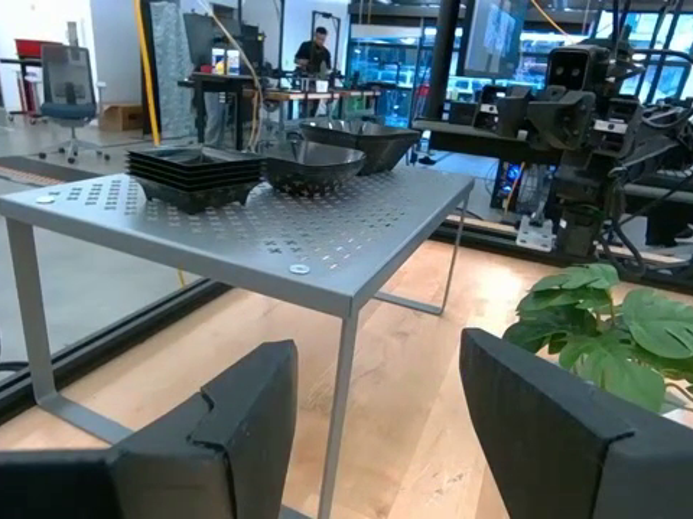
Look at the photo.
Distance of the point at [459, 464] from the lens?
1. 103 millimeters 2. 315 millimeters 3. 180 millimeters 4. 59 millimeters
2
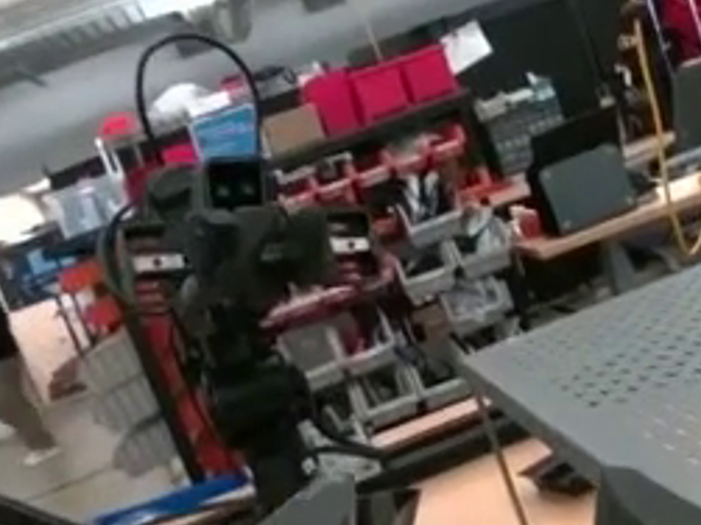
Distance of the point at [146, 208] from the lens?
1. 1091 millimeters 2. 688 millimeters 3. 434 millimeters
2
